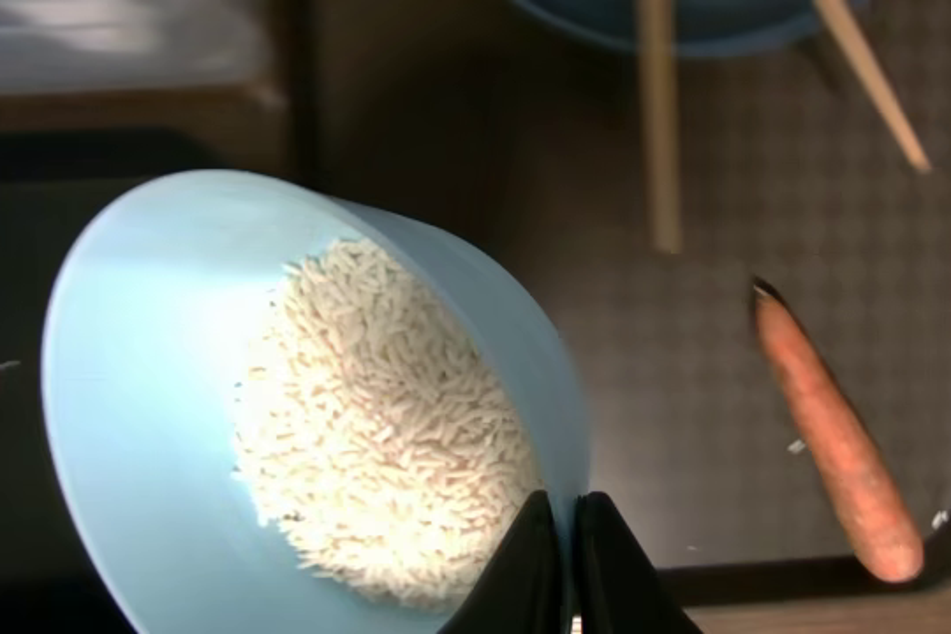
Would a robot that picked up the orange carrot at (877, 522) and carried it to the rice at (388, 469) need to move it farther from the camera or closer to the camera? closer
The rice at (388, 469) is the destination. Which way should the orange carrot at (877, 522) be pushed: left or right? left
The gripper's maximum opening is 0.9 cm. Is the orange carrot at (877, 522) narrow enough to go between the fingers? no
